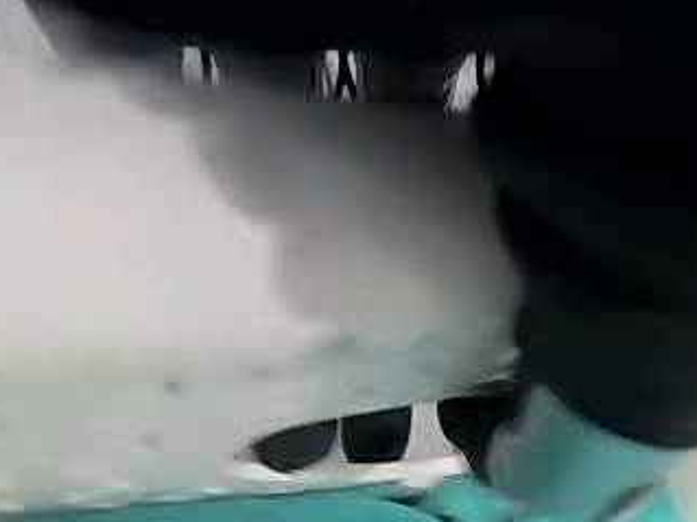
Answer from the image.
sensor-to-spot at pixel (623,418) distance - 7 cm
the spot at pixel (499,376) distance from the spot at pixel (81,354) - 5 cm
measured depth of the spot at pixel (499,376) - 9 cm
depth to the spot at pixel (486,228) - 7 cm
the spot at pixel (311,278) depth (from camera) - 7 cm
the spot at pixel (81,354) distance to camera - 6 cm
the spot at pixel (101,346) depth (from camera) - 6 cm
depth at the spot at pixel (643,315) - 6 cm
